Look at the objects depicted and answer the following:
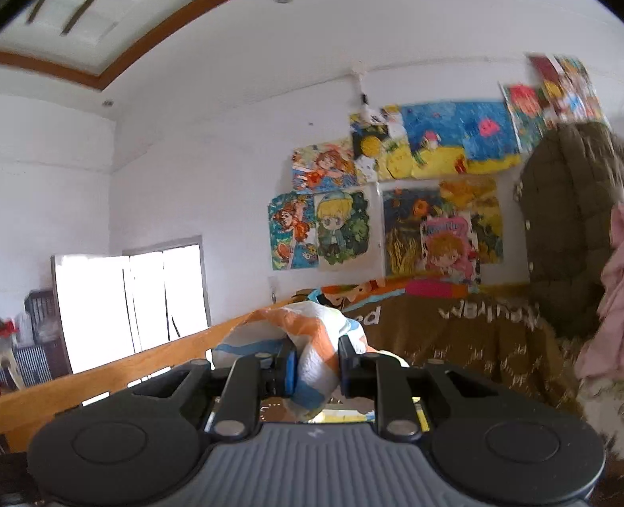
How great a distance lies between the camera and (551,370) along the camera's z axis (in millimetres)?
492

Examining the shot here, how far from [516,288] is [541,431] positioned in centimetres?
123.7

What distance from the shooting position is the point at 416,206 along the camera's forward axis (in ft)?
3.997

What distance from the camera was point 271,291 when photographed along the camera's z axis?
150.3cm

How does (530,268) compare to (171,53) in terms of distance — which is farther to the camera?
(171,53)

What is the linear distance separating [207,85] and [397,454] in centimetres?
218.9

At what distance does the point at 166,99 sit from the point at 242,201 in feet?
4.068

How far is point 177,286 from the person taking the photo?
1.842 metres

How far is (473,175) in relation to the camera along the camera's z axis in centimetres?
111.5

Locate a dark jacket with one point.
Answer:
[567, 234]

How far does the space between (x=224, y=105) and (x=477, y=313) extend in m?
1.758

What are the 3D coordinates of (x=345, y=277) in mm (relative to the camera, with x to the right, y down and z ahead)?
(153, 111, 1348)

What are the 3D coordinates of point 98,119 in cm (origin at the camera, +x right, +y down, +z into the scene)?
(-199.2, -129.7, 201.7)

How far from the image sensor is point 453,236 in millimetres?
1149

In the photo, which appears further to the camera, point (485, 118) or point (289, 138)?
point (289, 138)

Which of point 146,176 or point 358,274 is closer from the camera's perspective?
point 358,274

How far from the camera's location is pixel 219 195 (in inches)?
64.73

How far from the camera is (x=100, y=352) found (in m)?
1.583

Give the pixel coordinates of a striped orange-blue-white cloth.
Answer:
(313, 353)
